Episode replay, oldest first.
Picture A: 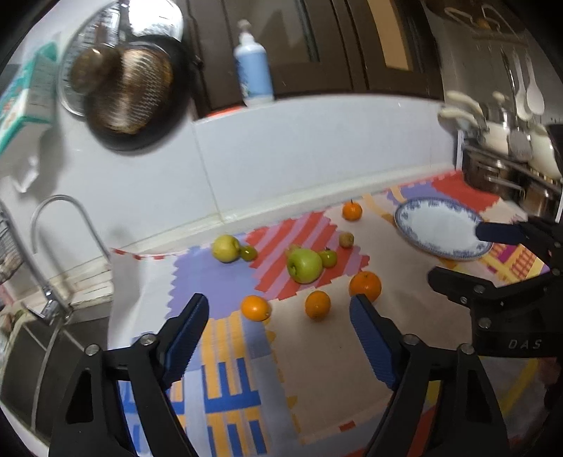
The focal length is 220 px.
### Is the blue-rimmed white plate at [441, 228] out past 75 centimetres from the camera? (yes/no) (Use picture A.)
no

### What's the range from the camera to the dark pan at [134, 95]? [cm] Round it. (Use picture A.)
roughly 23 centimetres

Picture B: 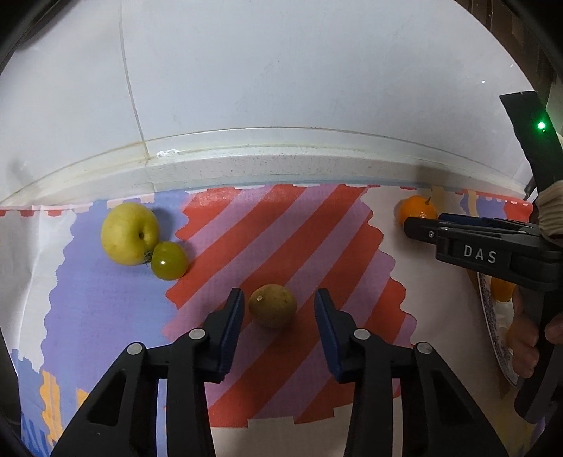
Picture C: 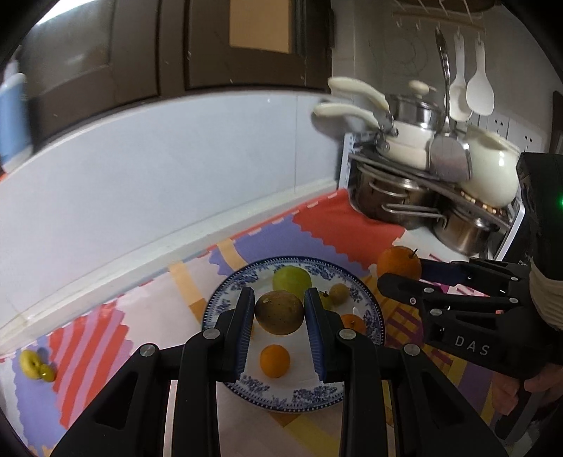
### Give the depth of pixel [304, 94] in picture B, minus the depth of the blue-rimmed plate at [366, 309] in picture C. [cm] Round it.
-11 centimetres

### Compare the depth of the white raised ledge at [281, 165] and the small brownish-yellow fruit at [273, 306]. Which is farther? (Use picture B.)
the white raised ledge

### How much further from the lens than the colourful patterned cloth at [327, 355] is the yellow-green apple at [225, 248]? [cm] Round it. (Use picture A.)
roughly 15 centimetres

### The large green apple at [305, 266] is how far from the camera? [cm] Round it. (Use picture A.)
roughly 28 centimetres

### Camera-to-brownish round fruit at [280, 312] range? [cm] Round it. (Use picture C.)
roughly 11 centimetres

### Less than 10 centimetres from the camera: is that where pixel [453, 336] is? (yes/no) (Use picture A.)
no

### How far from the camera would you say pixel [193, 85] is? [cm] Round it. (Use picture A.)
roughly 33 centimetres

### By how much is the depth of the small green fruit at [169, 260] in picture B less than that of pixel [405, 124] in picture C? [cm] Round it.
19 centimetres

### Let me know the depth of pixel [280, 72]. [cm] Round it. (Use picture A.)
roughly 36 centimetres

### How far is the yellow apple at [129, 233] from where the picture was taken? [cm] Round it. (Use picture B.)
roughly 12 centimetres

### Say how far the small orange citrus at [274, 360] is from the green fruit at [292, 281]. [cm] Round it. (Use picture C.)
roughly 10 centimetres

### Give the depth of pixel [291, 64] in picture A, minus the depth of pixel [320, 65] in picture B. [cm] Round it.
23 centimetres

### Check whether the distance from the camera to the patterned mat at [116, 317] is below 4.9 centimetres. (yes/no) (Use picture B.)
no

